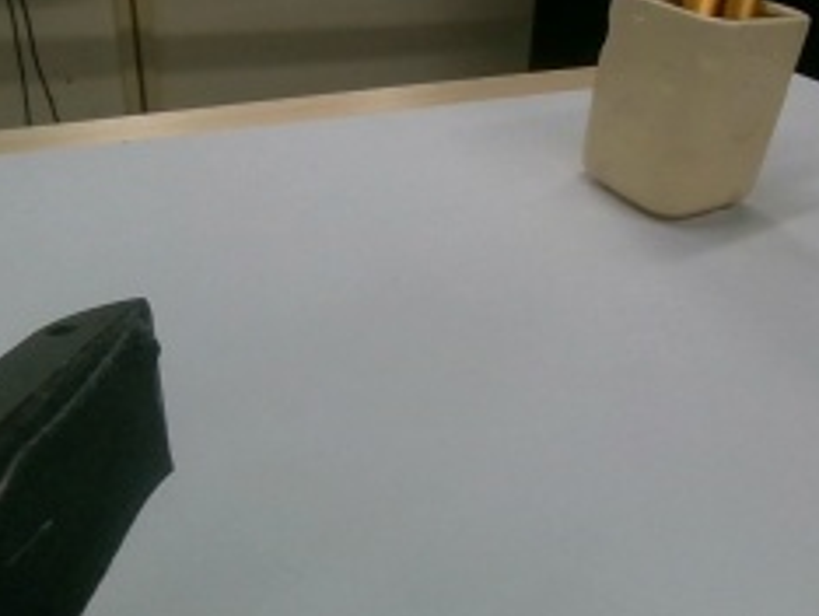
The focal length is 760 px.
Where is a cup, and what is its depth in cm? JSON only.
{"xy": [691, 99], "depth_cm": 37.7}
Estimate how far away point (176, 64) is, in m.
1.521
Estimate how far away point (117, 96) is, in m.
1.482
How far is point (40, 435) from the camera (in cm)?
6.7
